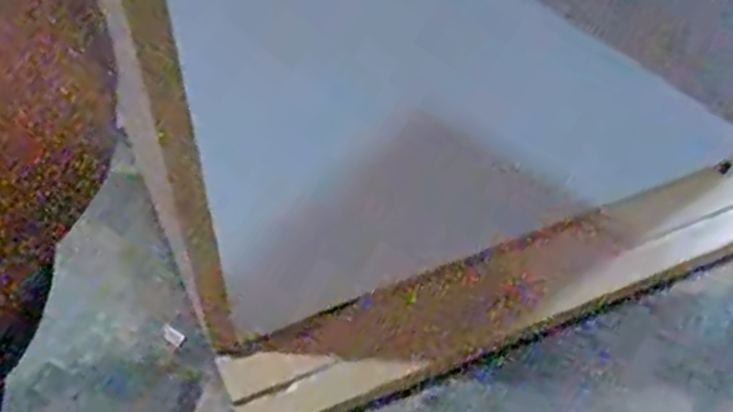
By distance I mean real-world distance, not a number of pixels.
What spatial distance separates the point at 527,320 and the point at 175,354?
0.25 meters

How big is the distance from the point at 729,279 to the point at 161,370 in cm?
41.7

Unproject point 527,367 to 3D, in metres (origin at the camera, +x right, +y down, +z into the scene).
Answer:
(0.110, 0.111, 0.575)

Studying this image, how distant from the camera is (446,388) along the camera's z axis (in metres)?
0.56

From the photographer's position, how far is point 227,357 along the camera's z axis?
578 millimetres

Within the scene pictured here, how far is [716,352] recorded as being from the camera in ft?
1.92

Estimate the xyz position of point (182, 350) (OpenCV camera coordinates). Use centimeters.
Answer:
(-12.6, 10.0, 59.0)

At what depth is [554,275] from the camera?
0.60 meters

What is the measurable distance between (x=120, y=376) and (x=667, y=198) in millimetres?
424

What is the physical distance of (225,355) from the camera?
580mm

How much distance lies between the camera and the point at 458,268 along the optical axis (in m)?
0.60

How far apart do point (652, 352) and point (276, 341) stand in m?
0.26

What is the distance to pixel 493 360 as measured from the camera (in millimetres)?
577

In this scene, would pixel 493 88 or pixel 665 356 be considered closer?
pixel 665 356

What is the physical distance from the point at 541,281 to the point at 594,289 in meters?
0.04

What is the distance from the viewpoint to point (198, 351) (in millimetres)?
587

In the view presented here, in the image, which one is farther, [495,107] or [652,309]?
[495,107]

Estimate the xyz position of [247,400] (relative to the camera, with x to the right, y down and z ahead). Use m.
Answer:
(-0.078, 0.128, 0.559)

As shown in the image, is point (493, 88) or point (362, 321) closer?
point (362, 321)

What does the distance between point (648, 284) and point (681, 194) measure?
0.09m

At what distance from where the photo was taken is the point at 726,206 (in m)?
0.65
